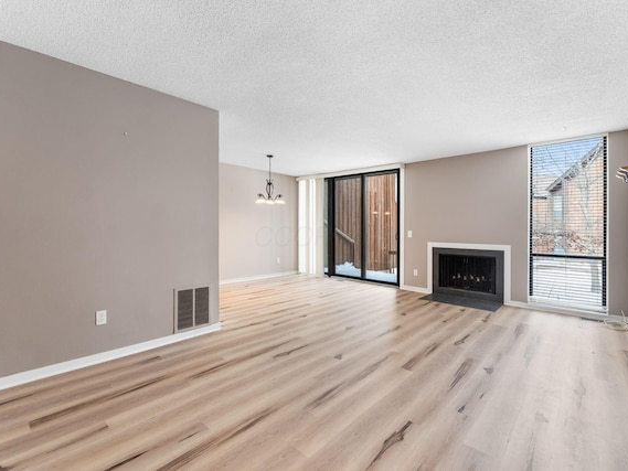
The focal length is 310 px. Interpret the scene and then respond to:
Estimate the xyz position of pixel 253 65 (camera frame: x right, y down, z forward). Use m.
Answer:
(-0.51, -1.44, 2.63)

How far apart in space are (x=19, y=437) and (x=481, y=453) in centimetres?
263

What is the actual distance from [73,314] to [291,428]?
2162 millimetres

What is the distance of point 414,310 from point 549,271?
2155 millimetres

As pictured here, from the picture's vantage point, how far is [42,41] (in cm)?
241

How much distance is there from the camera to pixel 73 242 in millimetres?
2729

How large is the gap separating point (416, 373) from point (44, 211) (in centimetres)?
335

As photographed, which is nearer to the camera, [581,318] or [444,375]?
[444,375]

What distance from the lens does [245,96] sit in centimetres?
324

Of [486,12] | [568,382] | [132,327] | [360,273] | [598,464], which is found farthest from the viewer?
[360,273]

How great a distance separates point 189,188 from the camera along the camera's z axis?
3465 millimetres

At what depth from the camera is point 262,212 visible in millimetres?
7427

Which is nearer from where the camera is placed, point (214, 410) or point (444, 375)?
point (214, 410)

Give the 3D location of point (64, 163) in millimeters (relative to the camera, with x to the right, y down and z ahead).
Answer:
(-2115, -610, 2692)

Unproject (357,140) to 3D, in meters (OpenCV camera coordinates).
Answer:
(0.67, -1.47, 4.72)

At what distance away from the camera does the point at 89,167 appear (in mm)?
2822

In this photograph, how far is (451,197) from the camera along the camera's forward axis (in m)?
5.53

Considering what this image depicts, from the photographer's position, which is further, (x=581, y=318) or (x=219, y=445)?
(x=581, y=318)

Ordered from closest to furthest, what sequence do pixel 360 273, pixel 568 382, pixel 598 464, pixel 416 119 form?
pixel 598 464 < pixel 568 382 < pixel 416 119 < pixel 360 273

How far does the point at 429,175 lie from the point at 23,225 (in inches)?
225

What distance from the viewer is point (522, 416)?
1.96 metres

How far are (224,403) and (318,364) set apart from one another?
0.89 m

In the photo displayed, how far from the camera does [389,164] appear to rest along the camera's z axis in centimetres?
640
